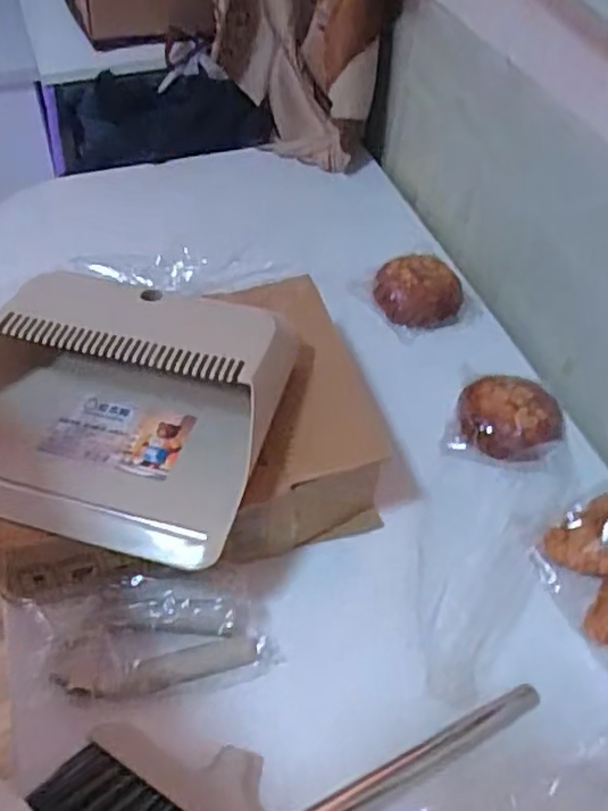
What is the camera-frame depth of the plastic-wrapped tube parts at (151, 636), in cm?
60.2
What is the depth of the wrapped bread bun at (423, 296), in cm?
87.3
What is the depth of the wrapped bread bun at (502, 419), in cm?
72.8
